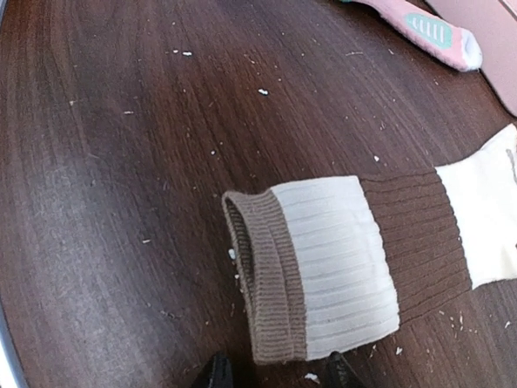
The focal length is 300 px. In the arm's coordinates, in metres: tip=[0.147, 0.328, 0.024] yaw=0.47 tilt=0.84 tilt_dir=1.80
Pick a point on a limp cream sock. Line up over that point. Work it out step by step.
Limp cream sock: at (348, 257)
Going straight down, the gripper lands at: (273, 364)
Error right in the picture ~ 0.037 m
Error up in the picture ~ 0.043 m
Picture right, in the arm's axes = (cos(yaw), sin(yaw)) = (cos(0.47), sin(0.47)) = (0.892, 0.453)
Picture up, in the arm's axes = (-sin(yaw), cos(yaw)) = (-0.453, 0.892)
Move = error right * picture right + error up * picture up = 0.037 * (0.892, 0.453) + 0.043 * (-0.453, 0.892) = (0.014, 0.055) m
New position = tip + move = (0.147, 0.328) + (0.014, 0.055) = (0.161, 0.383) m
Length of the move = sqrt(0.014**2 + 0.055**2) = 0.057 m
Already lined up (within 0.02 m)? 0.057 >= 0.02, so no
